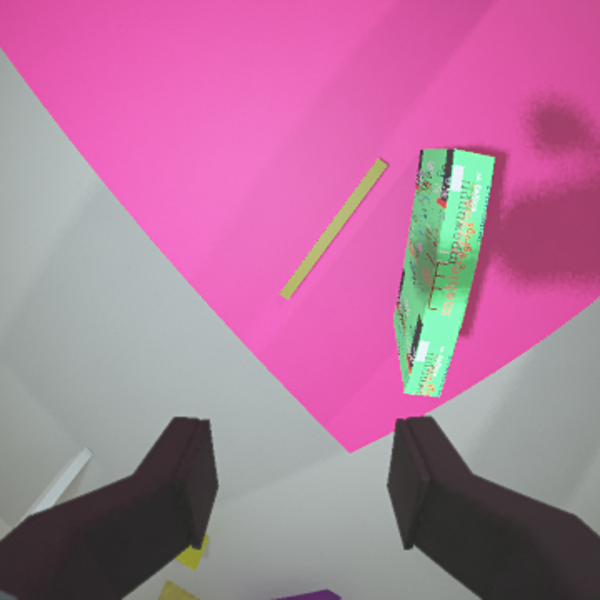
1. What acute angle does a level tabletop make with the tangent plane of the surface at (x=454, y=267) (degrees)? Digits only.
0
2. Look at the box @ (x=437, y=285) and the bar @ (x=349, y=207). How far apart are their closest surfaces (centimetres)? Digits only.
2.8
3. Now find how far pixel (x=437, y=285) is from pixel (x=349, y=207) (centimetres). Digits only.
13.6
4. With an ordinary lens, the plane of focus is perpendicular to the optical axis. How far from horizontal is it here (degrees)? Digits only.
24
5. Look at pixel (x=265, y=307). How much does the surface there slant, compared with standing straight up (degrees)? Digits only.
90
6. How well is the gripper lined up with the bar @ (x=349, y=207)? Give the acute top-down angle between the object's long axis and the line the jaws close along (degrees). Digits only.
55
